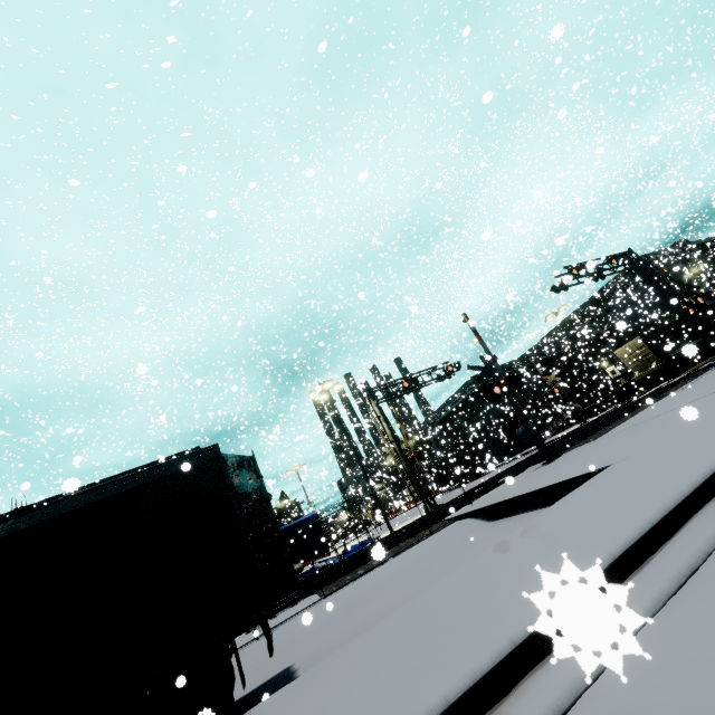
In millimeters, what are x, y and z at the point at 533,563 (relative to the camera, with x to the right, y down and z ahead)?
(1980, 2320, 4023)

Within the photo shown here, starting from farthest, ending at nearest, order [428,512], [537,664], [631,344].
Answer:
[631,344], [428,512], [537,664]

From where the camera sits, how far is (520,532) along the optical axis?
572cm

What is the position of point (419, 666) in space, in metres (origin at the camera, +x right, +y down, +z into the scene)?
(0.53, 2.64, 3.05)

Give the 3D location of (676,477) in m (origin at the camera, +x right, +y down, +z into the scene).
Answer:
(3.89, 1.46, 4.36)

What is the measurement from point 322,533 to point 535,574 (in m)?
18.5

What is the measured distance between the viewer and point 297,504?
7775 centimetres

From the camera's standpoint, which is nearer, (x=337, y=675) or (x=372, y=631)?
(x=337, y=675)

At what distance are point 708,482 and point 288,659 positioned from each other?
27.2 feet

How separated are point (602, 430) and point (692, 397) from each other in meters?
4.80

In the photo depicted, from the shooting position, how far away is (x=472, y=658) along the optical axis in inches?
103

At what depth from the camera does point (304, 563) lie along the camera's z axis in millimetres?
53406

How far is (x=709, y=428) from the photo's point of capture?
595 cm

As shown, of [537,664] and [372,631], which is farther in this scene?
[372,631]

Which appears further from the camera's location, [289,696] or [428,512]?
[428,512]

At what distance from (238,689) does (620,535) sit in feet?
27.1

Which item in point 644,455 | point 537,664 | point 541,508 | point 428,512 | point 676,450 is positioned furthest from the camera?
point 428,512

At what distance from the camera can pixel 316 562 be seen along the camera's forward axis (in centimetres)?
4125

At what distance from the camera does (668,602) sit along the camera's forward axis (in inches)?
104

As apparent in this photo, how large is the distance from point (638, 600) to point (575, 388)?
180 feet

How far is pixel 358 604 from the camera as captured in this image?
9.34m

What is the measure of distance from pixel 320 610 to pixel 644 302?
64576 millimetres

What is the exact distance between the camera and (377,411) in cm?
2464
